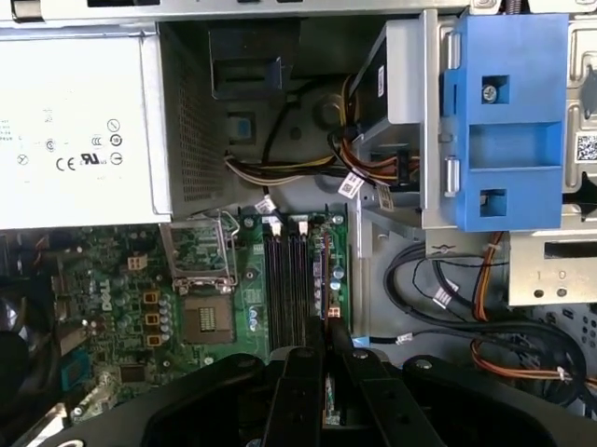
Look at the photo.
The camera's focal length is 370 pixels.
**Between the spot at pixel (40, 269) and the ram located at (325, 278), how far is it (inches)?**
8.3 inches.

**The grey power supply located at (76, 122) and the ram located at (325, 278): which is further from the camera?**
The ram.

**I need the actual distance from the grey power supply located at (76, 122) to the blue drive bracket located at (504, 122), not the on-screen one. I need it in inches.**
6.8 inches.

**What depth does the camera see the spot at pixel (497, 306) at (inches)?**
12.3 inches.

